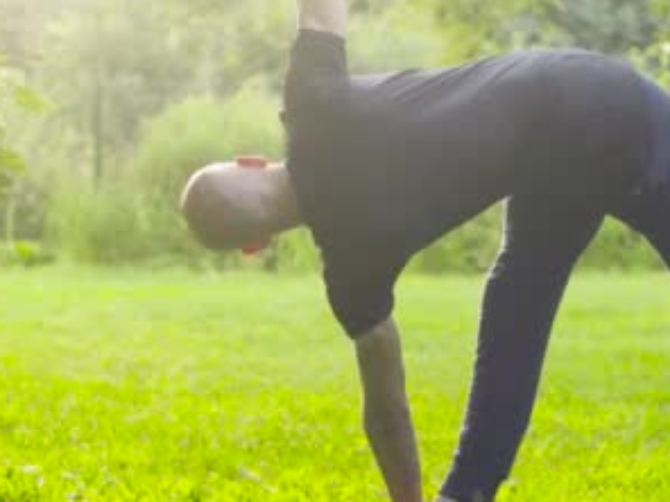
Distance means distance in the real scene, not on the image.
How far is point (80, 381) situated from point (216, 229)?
175 inches

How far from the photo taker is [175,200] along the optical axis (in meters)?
19.8

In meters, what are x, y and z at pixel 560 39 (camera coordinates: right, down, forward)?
(3.99, -3.76, 26.49)

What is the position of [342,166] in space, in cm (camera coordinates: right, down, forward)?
(2, -21, 367)

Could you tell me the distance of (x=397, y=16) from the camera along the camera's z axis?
44.3 feet

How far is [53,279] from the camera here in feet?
54.9

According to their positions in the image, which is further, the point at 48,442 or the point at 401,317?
the point at 401,317

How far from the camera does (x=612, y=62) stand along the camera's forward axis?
377 cm

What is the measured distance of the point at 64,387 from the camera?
7.74 m

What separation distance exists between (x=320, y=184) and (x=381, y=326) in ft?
1.33

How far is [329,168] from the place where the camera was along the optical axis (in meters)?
3.68

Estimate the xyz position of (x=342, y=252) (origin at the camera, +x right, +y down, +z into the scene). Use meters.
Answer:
(0.02, 0.00, 3.71)

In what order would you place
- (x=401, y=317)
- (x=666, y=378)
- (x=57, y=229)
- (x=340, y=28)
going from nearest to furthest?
(x=340, y=28) < (x=666, y=378) < (x=401, y=317) < (x=57, y=229)

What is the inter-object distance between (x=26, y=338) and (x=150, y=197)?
9280 mm

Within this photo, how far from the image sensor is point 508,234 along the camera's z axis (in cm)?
413

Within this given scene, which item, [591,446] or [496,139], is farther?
[591,446]

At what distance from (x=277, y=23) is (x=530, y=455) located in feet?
73.4

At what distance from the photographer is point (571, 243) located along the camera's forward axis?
4051 millimetres

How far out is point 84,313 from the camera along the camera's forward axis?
12.4 m

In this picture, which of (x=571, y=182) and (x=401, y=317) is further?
(x=401, y=317)

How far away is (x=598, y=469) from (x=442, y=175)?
207cm

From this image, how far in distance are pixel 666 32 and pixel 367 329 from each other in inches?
265

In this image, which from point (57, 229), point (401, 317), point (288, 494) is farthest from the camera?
point (57, 229)
